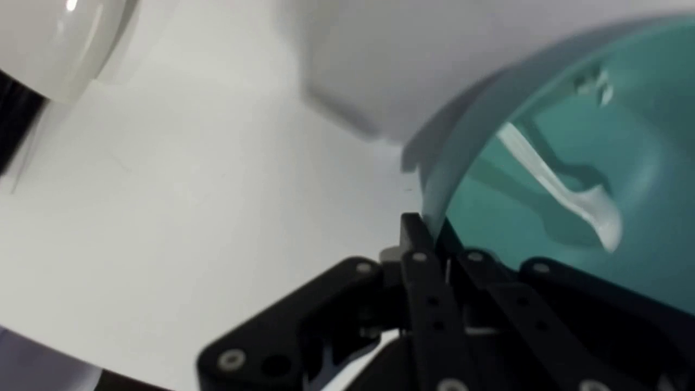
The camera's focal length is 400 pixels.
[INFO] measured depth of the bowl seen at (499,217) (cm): 20.5
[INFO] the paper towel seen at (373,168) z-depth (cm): Not in the image
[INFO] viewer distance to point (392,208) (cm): 21.1
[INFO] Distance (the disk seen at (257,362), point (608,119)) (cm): No disk in view
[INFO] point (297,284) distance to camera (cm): 22.7
